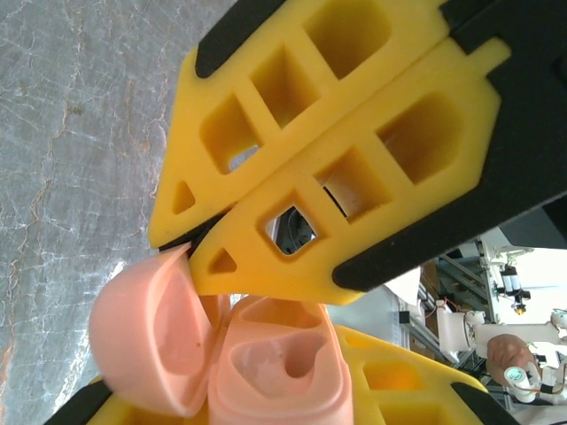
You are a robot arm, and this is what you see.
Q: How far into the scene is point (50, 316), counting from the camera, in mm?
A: 235 millimetres from the camera.
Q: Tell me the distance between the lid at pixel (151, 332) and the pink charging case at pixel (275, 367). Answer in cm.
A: They're about 2.4 centimetres apart.
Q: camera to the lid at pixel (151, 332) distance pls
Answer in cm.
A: About 4.9 centimetres.
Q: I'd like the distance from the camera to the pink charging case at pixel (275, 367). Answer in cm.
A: I'd say 6.2 centimetres.
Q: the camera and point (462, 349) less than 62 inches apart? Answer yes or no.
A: Yes
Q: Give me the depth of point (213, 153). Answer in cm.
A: About 6.3 centimetres.
